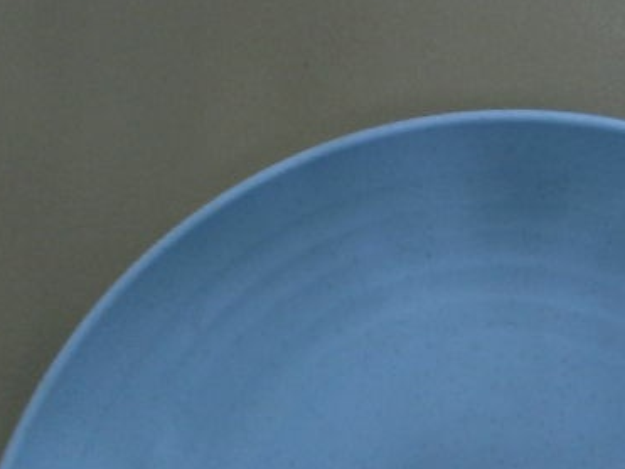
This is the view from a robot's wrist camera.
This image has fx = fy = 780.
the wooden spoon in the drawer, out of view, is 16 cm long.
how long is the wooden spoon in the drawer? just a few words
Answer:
16 cm long
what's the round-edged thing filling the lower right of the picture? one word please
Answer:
plate
Estimate the camera's range to the spot at pixel (261, 186). Report lengths in cm. Round it. Just the number.
Answer:
17
From where this photo was taken, how far away is the plate located at (519, 302)? Report lengths in cm. Round it. Just the number.
Answer:
18
What depth does the camera see the spot at pixel (339, 339) at? Report lengths in cm. Round it. Just the number.
Answer:
19
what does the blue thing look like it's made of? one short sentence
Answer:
it looks like it's made of speckled, matte plastic.
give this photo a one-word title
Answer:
curve
In three-dimensional space, how far apart are the plate located at (519, 302) and the spot at pixel (258, 323)? Report lengths in cm. Round it. Just the number.
Answer:
6
